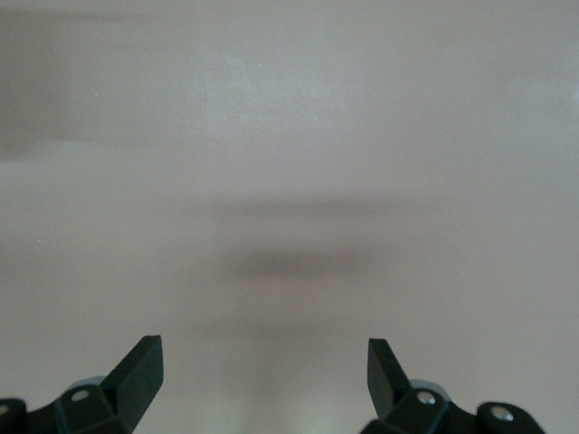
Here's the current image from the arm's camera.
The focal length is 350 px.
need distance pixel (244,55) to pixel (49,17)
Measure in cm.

27.5 centimeters

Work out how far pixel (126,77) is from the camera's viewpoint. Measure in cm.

50.1 centimeters

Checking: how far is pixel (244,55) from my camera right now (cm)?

49.8 centimeters

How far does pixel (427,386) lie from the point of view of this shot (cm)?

60.8 centimeters

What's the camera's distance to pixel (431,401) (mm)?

102 millimeters

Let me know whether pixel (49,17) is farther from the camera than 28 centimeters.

yes

